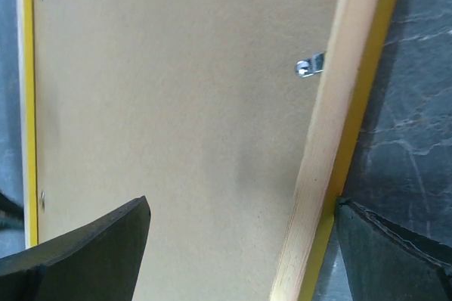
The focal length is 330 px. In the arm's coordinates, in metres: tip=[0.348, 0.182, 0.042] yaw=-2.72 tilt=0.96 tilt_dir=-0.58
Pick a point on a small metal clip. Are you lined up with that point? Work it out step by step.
Small metal clip: at (308, 67)
Going straight down, the gripper lands at: (276, 193)
Error right in the image: about 0.017 m
Error up in the image: about 0.063 m
Image right, in the arm's axes = (cos(yaw), sin(yaw)) = (cos(-2.72), sin(-2.72)) = (-0.912, -0.409)
Image up, in the arm's axes = (-sin(yaw), cos(yaw)) = (0.409, -0.912)
Move = error right * image right + error up * image up = 0.017 * (-0.912, -0.409) + 0.063 * (0.409, -0.912) = (0.010, -0.064) m
Target = tip + move = (0.348, 0.182) + (0.010, -0.064) = (0.358, 0.118) m
Distance to move = sqrt(0.010^2 + (-0.064)^2) = 0.065 m
Lined up (within 0.02 m)? 0.065 >= 0.02, so no
